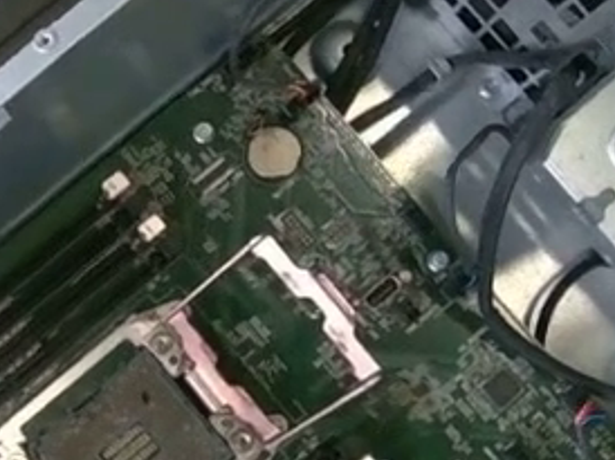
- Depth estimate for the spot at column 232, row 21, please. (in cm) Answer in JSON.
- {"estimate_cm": 31.6}
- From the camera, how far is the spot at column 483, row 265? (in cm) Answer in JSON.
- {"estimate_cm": 31.6}
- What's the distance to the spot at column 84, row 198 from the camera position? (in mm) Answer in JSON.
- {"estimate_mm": 329}
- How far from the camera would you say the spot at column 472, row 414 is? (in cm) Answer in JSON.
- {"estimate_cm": 34.4}
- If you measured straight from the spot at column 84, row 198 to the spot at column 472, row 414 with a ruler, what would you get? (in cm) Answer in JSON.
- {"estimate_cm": 16.6}
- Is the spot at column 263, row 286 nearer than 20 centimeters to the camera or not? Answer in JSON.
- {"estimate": false}
